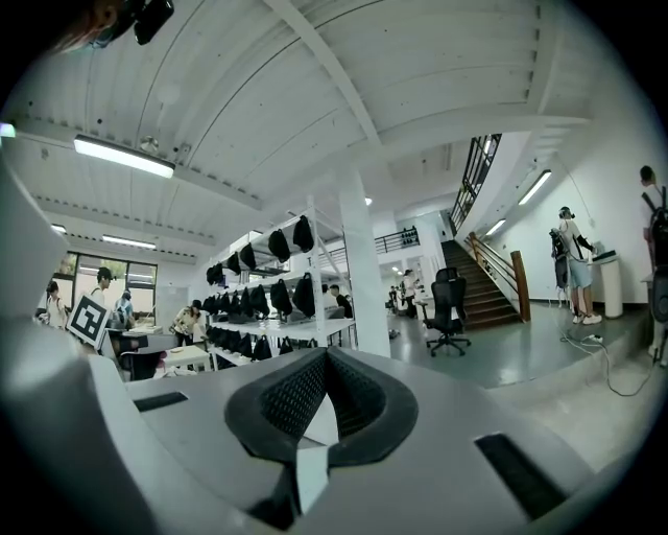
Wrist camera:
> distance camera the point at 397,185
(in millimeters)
5555 millimeters, roughly.
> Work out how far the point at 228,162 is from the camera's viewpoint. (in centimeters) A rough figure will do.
It's about 146 centimeters away.
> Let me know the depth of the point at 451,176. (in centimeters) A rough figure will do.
It's roughly 485 centimeters from the lens.
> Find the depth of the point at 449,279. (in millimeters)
It's roughly 1684 millimeters from the lens.
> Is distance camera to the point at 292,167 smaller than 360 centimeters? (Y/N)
Y
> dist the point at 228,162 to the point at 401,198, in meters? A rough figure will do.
Around 6.15 meters.
